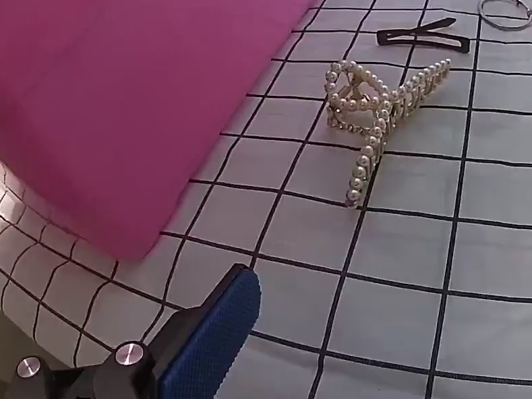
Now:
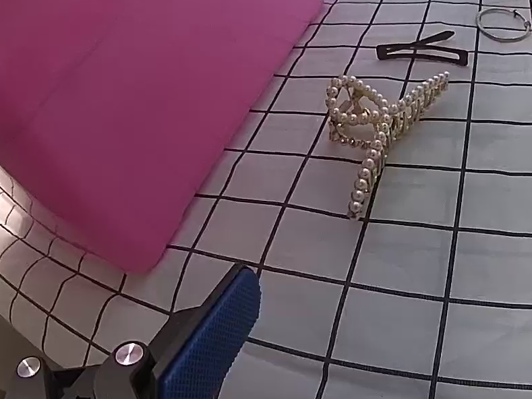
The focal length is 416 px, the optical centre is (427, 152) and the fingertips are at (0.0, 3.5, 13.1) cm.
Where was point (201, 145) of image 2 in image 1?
[196, 130]
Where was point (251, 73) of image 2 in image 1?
[248, 56]
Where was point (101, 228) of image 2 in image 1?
[94, 215]
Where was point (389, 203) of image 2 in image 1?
[387, 191]
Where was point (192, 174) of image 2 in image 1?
[187, 160]
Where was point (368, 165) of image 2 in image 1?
[367, 152]
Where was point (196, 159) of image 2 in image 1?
[191, 144]
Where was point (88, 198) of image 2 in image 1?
[79, 180]
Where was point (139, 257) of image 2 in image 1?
[132, 244]
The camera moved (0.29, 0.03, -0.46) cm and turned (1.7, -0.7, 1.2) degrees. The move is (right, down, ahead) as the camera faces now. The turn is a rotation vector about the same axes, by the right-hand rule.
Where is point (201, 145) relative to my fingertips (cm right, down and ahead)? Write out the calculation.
Same point in image 1: (196, 130)
Lens distortion: too large to triangulate
Depth ~ 22.6 cm
Right of the camera ~ -13.7 cm
Down from the camera ~ -0.4 cm
Offset = (right, down, depth) - fingertips = (-13.7, -0.4, 22.6) - (0.0, 3.5, 13.1) = (-13.7, -3.9, 9.5) cm
Between the fingers? no
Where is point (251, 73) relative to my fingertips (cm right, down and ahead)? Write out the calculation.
Same point in image 1: (248, 56)
Lens distortion: too large to triangulate
Depth ~ 26.9 cm
Right of the camera ~ -12.3 cm
Down from the camera ~ -5.5 cm
Offset = (right, down, depth) - fingertips = (-12.3, -5.5, 26.9) - (0.0, 3.5, 13.1) = (-12.3, -9.0, 13.8) cm
Between the fingers? no
